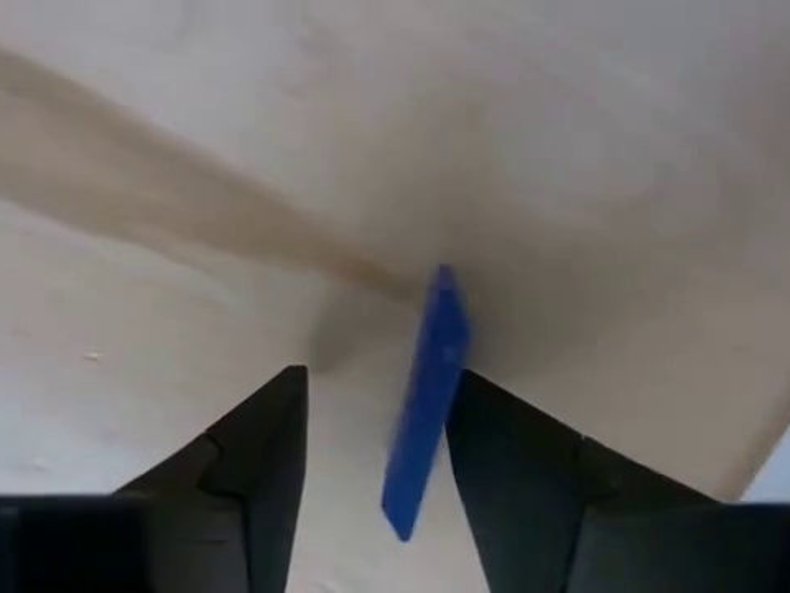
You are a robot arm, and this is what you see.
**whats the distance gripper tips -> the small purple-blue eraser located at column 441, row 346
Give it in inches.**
0.7 inches

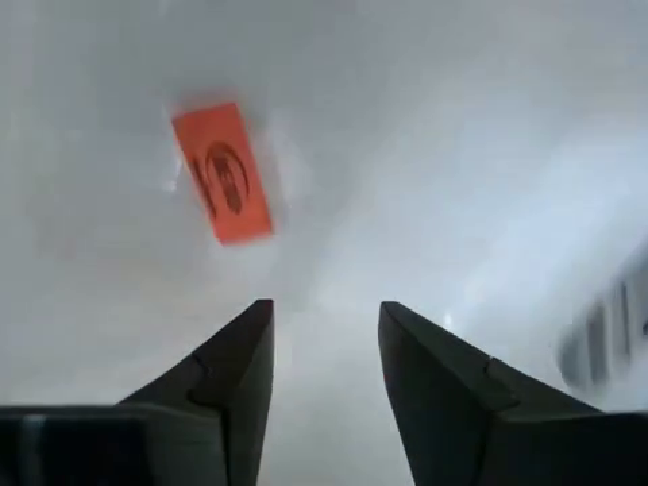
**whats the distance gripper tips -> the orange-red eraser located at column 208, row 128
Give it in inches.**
2.8 inches

